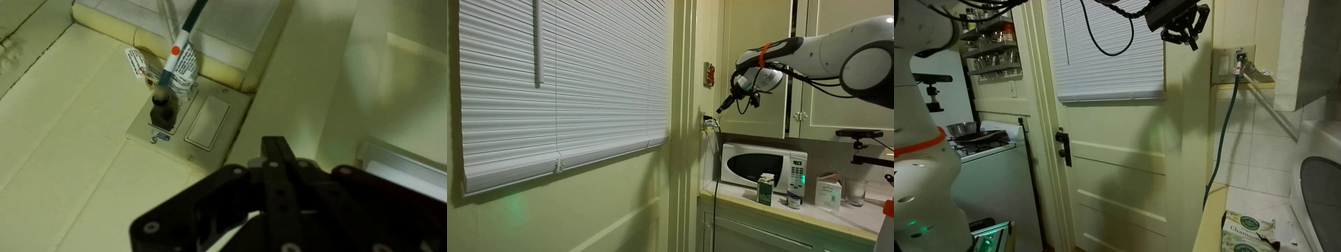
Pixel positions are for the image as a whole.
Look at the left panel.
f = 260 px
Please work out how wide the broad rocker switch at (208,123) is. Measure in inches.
Approx. 1.3 in

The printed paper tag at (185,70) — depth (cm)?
Approx. 25.0 cm

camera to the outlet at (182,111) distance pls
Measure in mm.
Approx. 302 mm

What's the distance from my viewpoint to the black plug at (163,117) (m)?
Approx. 0.268 m

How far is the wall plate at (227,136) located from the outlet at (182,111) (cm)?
Approx. 6.0 cm

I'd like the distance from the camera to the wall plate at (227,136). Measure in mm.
Approx. 296 mm

